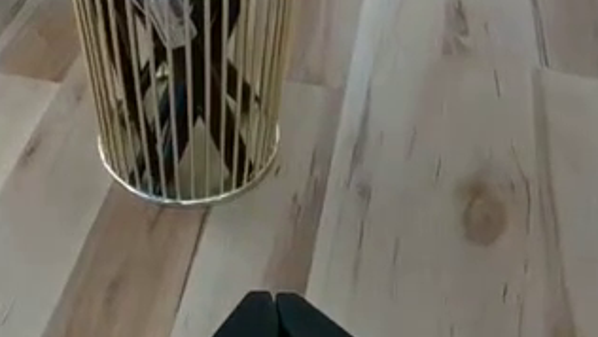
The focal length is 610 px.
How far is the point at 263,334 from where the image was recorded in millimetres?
84

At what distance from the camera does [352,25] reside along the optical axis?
1.078ft

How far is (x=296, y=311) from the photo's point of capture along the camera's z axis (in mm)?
97

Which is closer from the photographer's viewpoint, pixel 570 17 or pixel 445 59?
pixel 445 59

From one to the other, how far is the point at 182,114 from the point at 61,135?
7.7 cm

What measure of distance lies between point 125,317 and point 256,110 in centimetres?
9.0

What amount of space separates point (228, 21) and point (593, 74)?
0.686 feet

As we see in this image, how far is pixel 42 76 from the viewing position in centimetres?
28.1

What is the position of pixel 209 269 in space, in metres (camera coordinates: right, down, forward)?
(-0.034, 0.038, 0.227)

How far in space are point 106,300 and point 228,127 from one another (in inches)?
3.04

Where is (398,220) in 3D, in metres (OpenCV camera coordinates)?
(0.039, 0.021, 0.252)

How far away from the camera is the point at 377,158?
0.27 metres

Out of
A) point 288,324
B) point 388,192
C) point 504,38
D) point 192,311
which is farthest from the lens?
point 504,38

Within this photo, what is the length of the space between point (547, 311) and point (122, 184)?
0.17 metres

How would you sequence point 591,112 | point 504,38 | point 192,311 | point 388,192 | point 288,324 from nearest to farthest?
point 288,324
point 192,311
point 388,192
point 591,112
point 504,38

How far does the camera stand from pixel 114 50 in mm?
196

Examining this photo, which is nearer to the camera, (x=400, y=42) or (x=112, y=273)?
(x=112, y=273)

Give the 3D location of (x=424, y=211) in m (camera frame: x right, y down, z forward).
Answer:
(0.050, 0.018, 0.256)

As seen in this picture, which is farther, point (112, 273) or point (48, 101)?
point (48, 101)

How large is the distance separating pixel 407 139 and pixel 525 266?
73 mm

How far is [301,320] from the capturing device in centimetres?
9.1

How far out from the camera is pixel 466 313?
0.23m

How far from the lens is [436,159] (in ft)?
0.90
